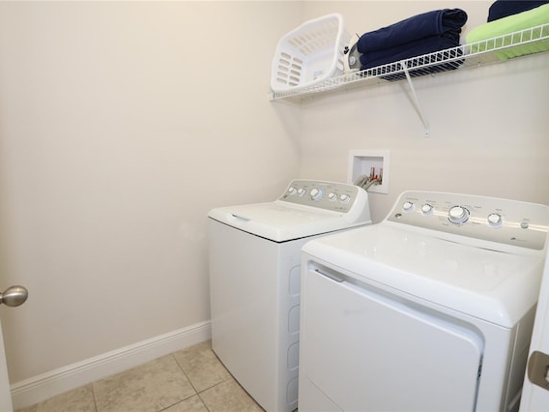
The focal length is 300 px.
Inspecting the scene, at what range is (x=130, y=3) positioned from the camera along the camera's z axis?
1.47 meters

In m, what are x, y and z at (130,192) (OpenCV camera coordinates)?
(-0.76, -0.07, 1.59)

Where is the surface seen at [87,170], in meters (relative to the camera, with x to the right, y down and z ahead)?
(-0.91, -0.17, 1.46)

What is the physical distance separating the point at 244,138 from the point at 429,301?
1469 millimetres

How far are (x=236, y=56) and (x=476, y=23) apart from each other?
122 cm

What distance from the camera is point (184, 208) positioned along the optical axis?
1.77 m

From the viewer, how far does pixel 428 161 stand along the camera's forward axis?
1501 mm

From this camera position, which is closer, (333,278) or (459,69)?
(333,278)

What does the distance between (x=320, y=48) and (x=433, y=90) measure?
750mm

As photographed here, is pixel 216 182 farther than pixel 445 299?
Yes

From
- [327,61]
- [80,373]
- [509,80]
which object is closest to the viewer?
[509,80]

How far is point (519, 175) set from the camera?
1234 mm

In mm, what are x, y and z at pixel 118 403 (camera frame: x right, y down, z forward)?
(-763, 965, 1463)

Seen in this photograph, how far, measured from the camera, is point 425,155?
1.51 meters

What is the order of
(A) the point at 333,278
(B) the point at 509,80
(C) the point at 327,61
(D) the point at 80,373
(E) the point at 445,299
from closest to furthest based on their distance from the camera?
(E) the point at 445,299 < (A) the point at 333,278 < (B) the point at 509,80 < (D) the point at 80,373 < (C) the point at 327,61

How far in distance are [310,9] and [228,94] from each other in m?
0.88

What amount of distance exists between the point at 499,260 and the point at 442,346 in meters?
0.37

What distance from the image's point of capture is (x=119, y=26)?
1457mm

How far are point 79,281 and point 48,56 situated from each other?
106 centimetres

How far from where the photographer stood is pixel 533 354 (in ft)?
1.61

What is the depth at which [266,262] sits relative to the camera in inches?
50.5

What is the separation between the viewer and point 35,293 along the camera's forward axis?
1.39m

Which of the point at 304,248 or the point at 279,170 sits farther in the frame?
the point at 279,170
